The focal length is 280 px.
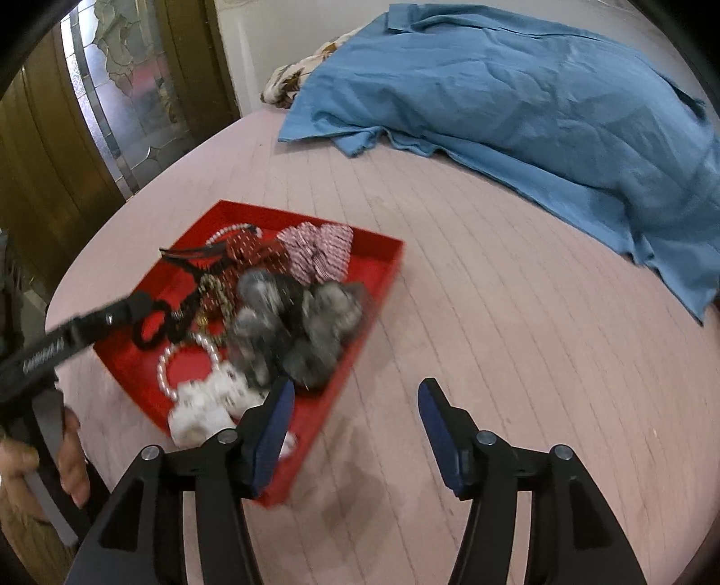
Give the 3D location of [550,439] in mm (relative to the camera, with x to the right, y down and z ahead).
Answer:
(158, 106, 164)

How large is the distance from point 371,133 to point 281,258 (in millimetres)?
336

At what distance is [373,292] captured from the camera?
0.25 m

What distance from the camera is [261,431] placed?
8.0 cm

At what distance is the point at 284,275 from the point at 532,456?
0.623ft

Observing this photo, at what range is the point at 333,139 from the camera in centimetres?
42.5

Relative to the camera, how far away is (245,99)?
83.8cm

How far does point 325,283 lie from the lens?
18.7 cm

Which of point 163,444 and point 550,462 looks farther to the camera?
point 163,444

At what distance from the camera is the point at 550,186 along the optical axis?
32.3 cm

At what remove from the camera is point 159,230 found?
33.8 cm

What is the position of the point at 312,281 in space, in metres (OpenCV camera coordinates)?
(-0.037, -0.025, 0.236)

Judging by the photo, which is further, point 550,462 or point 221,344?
point 221,344

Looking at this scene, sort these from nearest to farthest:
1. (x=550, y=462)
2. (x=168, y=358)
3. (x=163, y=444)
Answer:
(x=550, y=462)
(x=163, y=444)
(x=168, y=358)

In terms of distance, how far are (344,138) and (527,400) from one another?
46.1 centimetres

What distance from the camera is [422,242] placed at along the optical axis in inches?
11.25

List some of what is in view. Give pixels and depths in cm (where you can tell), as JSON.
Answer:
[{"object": "glass-panelled wooden door", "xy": [117, 99]}, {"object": "tray", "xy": [383, 257], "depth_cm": 26.0}, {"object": "grey scrunchie", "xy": [293, 329], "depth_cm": 17.7}]

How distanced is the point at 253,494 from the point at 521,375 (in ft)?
0.71
